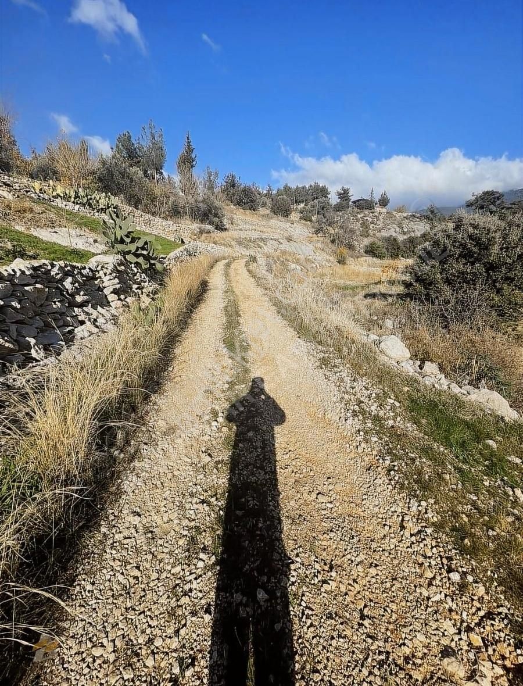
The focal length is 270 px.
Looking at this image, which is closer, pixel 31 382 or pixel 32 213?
pixel 31 382

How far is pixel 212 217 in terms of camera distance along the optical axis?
30.7m

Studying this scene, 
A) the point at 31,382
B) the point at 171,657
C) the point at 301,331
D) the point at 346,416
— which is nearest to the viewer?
the point at 171,657

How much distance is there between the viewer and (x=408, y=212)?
5053 cm

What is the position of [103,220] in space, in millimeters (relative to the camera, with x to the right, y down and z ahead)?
(-5231, -4041, 8969)

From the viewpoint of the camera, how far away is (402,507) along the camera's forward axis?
2.68 m

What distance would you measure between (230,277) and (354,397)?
991 centimetres

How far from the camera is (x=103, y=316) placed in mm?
5992

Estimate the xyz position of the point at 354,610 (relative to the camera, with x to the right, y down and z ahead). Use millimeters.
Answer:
(670, 1918, 1950)

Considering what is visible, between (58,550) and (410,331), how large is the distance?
729 cm

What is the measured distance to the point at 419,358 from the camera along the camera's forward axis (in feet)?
18.7

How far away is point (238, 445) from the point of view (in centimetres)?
337

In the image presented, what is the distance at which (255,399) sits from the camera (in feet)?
14.0

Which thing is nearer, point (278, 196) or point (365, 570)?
point (365, 570)

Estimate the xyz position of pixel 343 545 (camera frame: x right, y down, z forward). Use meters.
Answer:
(0.71, 1.76, 2.36)

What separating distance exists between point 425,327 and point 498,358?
173 centimetres

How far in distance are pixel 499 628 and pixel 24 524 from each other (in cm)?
348

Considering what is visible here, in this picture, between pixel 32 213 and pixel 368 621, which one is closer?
pixel 368 621

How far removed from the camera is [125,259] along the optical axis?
853cm

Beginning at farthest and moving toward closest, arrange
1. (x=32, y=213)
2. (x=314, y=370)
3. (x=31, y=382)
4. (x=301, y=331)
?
(x=32, y=213) → (x=301, y=331) → (x=314, y=370) → (x=31, y=382)

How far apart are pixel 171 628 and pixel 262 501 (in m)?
1.13

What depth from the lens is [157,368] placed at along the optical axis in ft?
15.8

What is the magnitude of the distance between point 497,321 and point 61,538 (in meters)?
9.00
